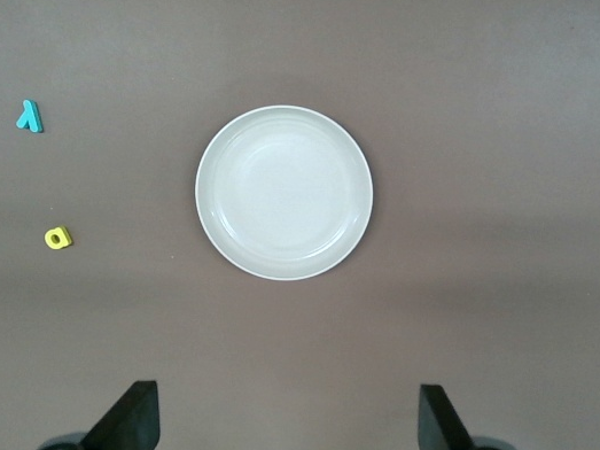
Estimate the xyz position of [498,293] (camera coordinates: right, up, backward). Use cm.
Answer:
(24.8, -8.5, -54.1)

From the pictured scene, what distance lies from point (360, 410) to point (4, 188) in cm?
52.0

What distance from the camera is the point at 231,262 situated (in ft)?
1.717

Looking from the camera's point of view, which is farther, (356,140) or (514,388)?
(514,388)

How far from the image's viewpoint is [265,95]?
0.500m

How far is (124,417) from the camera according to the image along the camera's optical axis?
126 mm

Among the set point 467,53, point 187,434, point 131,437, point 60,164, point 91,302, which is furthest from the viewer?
point 187,434

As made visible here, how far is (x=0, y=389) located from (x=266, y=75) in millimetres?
537

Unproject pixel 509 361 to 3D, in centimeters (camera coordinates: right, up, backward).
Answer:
(27.4, -17.8, -56.0)

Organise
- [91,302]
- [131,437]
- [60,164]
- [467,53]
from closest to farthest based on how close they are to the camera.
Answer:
[131,437]
[467,53]
[60,164]
[91,302]

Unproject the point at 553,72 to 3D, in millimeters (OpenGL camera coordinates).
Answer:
(283, 170, -481)

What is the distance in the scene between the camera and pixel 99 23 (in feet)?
1.604

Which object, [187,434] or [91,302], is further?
[187,434]

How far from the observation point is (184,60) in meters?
0.494

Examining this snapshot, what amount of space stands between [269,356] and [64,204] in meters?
0.309

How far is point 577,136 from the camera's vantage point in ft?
1.625

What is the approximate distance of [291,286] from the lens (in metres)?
0.550

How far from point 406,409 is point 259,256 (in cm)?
28.8

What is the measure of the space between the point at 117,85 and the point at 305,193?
0.789 ft

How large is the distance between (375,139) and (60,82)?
14.06 inches

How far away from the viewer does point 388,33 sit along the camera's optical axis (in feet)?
1.572

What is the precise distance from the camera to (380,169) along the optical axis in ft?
1.681

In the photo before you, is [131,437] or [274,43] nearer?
[131,437]
